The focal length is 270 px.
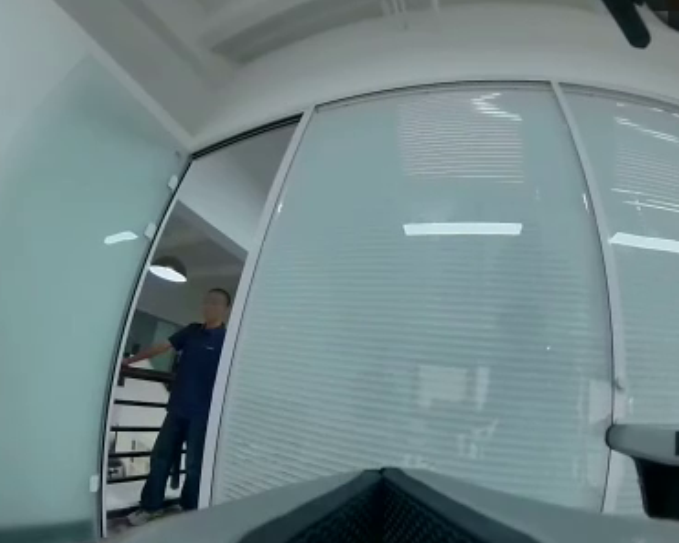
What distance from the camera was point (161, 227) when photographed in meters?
1.619

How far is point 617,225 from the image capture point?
22.54 inches

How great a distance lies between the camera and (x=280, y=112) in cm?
146.8

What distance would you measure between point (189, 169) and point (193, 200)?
0.231 metres

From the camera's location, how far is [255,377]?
2.646 ft

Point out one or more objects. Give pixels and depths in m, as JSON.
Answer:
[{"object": "person", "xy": [187, 397], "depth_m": 1.560}]

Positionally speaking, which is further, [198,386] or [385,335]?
[198,386]

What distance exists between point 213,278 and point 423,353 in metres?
2.067

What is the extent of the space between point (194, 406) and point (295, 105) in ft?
6.011

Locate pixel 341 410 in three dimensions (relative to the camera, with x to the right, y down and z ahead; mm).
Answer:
(-3, 358, 655)

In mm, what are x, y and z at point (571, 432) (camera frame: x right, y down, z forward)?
(516, 336, 410)

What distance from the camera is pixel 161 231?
5.302 feet

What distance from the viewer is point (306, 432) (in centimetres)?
66.3

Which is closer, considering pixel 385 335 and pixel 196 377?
pixel 385 335

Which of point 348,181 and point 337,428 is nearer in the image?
point 337,428

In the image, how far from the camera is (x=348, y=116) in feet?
4.060

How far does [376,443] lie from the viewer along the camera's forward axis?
1.904ft

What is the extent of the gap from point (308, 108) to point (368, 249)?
0.964m
